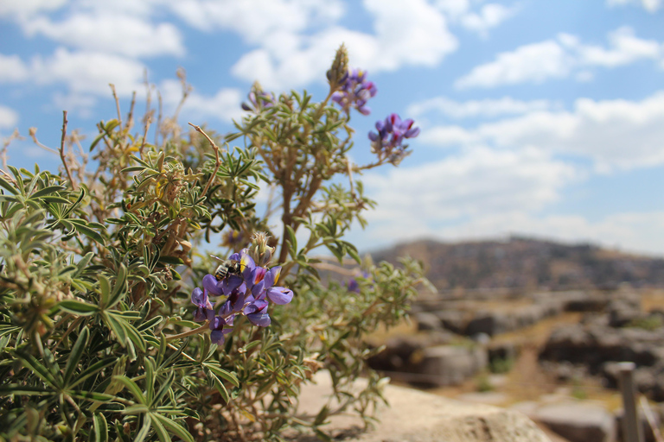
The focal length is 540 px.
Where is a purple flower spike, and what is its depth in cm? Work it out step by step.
Pixel: (392, 138)
Opposite edges: (379, 158), (408, 118)
Size in the image = sqrt((408 - 379)^2 + (158 - 118)^2) = 49 px
True size: about 3.7 cm
Distance = focal length * true size / size in the image = 540 * 3.7 / 49 = 40.8 cm
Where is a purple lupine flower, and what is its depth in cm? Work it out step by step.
Pixel: (239, 295)
Opposite edges: (194, 318), (280, 272)
Size in the image = sqrt((280 - 194)^2 + (318 - 272)^2) = 98 px
True size: about 4.8 cm
Distance = focal length * true size / size in the image = 540 * 4.8 / 98 = 26.4 cm
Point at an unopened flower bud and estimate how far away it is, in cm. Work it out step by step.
Pixel: (339, 68)
Opposite edges: (334, 89), (344, 46)
Size in the image = sqrt((344 - 334)^2 + (89 - 46)^2) = 44 px
True size: about 3.2 cm
Distance = focal length * true size / size in the image = 540 * 3.2 / 44 = 39.3 cm
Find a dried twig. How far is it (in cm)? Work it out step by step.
Pixel: (215, 156)
Opposite edges: (198, 126), (207, 192)
Size in the image = sqrt((207 - 198)^2 + (192 - 126)^2) = 67 px
True size: about 3.5 cm
Distance = focal length * true size / size in the image = 540 * 3.5 / 67 = 28.2 cm
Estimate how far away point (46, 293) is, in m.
0.22
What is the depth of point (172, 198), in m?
0.30
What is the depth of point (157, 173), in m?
0.29
